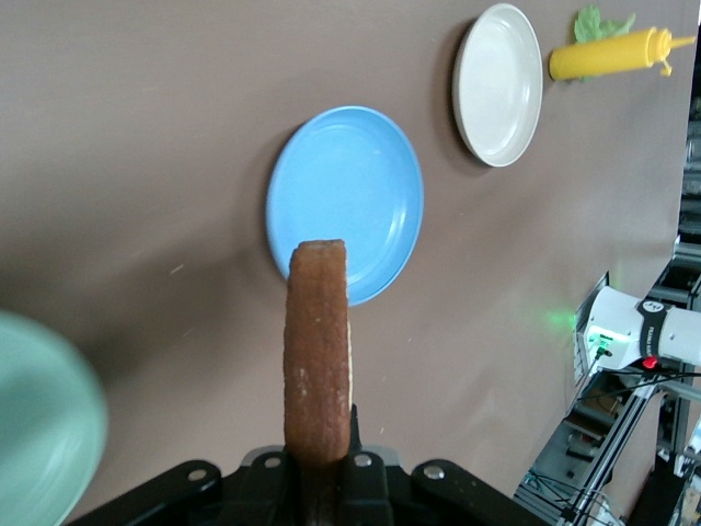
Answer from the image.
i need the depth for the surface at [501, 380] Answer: 766 mm.
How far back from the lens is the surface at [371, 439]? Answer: 554 mm.
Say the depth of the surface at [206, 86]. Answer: 335 mm.
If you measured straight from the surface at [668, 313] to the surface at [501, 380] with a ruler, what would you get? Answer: 441 mm.
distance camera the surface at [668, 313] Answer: 900 mm.
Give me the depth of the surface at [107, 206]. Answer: 305 mm.
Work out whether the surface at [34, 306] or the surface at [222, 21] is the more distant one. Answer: The surface at [222, 21].
